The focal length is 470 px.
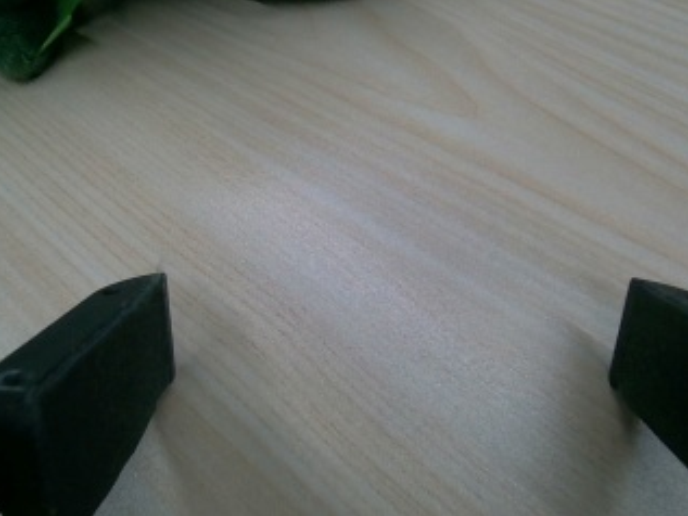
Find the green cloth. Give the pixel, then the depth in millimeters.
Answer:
[16, 35], 138 millimeters

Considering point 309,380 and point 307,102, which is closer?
point 309,380

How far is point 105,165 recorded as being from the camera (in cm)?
12.5

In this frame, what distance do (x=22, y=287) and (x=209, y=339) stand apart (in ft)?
0.154

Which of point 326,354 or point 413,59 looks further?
point 413,59

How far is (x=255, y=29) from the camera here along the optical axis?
150 mm

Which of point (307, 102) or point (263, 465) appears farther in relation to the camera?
point (307, 102)

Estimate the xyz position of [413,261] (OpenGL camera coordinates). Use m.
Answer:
(0.016, -0.001, -0.111)

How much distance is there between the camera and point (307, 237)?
11.5cm

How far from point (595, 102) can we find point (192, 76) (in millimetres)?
118

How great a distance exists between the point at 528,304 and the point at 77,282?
0.104m

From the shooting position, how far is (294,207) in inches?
4.67

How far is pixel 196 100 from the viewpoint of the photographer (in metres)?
0.136

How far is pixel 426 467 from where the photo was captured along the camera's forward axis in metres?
0.091

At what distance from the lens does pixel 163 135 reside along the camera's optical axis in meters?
0.130

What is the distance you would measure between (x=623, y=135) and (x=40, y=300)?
0.154 meters

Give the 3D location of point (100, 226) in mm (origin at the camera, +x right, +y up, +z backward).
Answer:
(-60, 8, -117)

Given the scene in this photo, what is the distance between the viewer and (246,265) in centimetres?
11.1
